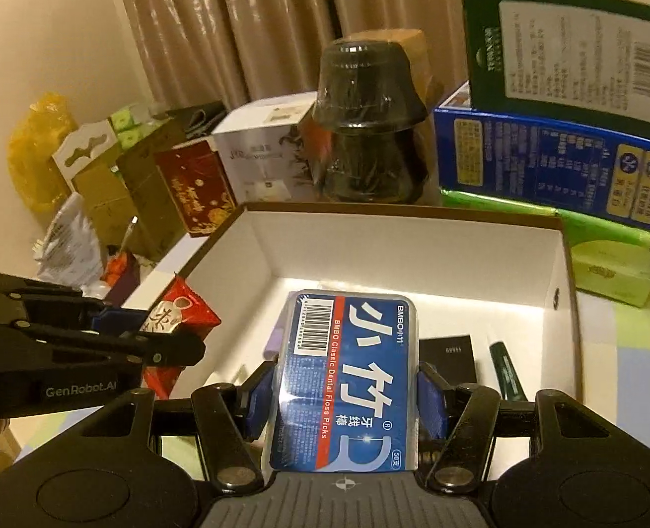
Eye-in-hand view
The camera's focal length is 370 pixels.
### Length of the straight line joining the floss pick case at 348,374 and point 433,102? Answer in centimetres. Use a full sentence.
From the floss pick case at 348,374 to point 433,102 it is 34.6 centimetres.

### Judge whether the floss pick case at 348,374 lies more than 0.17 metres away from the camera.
no

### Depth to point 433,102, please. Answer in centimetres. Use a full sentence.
The distance between the lens and point 433,102 is 37.0 centimetres.

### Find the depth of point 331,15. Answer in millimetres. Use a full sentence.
The depth of point 331,15 is 1160 millimetres.

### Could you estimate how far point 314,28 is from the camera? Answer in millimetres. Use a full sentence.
The z-distance from the camera to point 314,28 is 1224 millimetres.

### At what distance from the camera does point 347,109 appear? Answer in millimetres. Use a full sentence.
The range from the camera to point 347,109 is 343 millimetres.

